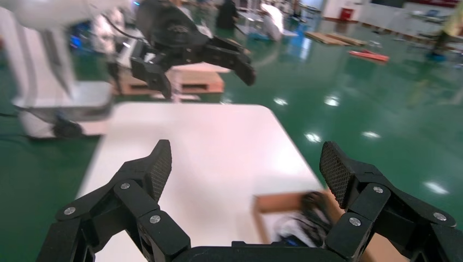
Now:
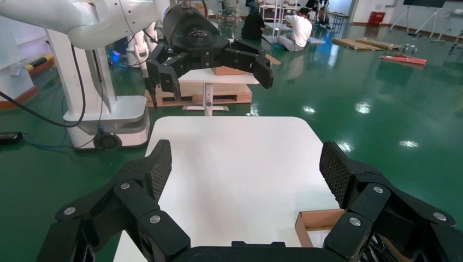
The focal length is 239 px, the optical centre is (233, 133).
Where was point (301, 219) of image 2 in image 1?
[256, 202]
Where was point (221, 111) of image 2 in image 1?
[191, 100]
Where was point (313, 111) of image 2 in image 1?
[285, 103]
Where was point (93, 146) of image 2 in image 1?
[50, 135]
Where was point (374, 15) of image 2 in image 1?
[344, 11]
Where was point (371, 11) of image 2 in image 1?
[341, 7]
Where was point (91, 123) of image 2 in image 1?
[47, 109]
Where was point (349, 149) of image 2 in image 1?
[316, 139]
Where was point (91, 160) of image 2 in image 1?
[49, 149]
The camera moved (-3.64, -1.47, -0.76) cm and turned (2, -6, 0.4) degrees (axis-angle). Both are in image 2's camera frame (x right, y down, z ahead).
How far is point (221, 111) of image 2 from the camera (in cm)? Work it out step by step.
Match in image 1: (191, 100)
Lens distortion: small
Without the rotation = (191, 100) rotated by (-2, 6, -0.4) degrees = (216, 109)
Parallax in x = 216 − 221 = -5 px, too small to triangulate
Depth by eye ≈ 219.4 cm
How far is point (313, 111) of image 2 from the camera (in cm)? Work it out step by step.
Match in image 1: (285, 103)
Lens distortion: small
Without the rotation = (285, 103) rotated by (-2, 6, -0.4) degrees = (311, 110)
Parallax in x = 311 − 313 = -2 px, too small to triangulate
Depth by eye ≈ 229.3 cm
